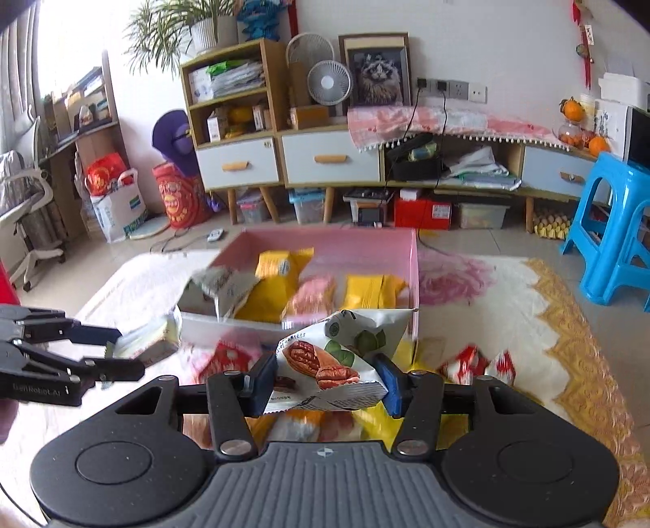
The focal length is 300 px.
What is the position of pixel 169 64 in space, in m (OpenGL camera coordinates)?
(-0.755, 1.068, -1.007)

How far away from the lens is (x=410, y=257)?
1.304 feet

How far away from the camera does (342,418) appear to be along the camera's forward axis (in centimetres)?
22.8

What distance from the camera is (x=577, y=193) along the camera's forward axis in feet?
2.793

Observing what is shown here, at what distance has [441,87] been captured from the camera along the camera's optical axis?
987mm

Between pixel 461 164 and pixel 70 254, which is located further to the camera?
pixel 70 254

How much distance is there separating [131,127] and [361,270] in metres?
1.813

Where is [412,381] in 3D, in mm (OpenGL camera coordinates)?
(29, -31, -94)

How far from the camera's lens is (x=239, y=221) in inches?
53.40

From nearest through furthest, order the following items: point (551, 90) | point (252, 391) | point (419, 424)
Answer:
1. point (419, 424)
2. point (252, 391)
3. point (551, 90)

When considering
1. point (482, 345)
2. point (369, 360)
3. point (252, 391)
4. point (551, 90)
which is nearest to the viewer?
point (252, 391)

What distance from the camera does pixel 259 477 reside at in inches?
1.85

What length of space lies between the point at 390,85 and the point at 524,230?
0.834 m

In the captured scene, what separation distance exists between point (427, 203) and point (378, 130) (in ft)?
1.084

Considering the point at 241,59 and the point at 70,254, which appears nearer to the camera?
the point at 241,59

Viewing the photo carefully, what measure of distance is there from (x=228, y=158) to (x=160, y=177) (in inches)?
17.81

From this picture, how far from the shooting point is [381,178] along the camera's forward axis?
1057 mm

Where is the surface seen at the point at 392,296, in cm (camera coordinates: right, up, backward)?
(6.4, -0.9, -29.0)

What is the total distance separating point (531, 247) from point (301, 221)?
3.171 feet

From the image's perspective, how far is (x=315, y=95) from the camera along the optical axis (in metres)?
1.014

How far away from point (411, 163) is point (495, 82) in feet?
1.988

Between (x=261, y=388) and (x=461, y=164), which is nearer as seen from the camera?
(x=261, y=388)

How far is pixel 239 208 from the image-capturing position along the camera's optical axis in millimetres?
1332
